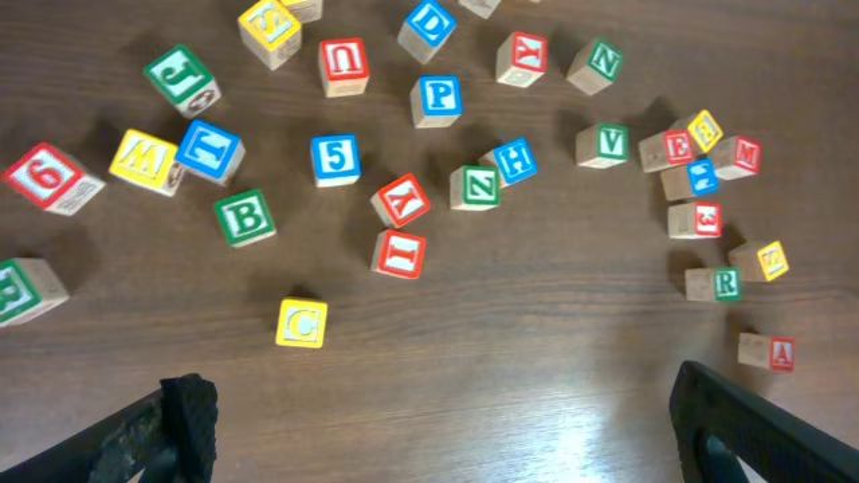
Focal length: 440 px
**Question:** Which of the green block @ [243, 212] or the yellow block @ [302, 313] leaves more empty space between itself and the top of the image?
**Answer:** The yellow block.

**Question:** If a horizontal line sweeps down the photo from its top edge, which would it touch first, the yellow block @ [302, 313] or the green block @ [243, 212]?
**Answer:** The green block.

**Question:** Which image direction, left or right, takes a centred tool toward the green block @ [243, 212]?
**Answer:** Left.

